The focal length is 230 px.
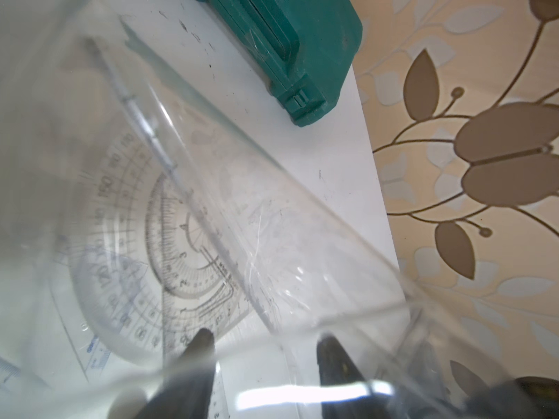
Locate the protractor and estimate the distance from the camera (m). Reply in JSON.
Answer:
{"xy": [163, 246], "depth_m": 0.192}

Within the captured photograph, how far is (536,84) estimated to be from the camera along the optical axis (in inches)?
13.77

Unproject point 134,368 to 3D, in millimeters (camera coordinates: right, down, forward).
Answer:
(-110, 113, 170)

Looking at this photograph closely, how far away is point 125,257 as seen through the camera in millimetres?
174

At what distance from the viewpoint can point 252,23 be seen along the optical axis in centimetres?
23.6

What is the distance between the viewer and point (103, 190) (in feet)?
0.55

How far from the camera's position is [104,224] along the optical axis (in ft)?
0.55

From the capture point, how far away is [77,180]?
0.16 meters

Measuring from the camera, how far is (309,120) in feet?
0.98

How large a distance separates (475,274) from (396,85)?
37.0 cm

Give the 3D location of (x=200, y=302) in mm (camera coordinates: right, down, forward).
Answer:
(-72, 79, 207)

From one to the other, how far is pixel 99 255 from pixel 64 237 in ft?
0.08

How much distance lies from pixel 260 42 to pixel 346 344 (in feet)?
1.19

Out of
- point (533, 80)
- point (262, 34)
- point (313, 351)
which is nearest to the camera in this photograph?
point (262, 34)

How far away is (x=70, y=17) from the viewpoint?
16.5cm

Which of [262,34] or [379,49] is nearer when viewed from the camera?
[262,34]

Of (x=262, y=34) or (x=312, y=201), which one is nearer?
(x=262, y=34)

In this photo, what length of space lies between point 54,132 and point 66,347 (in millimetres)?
137
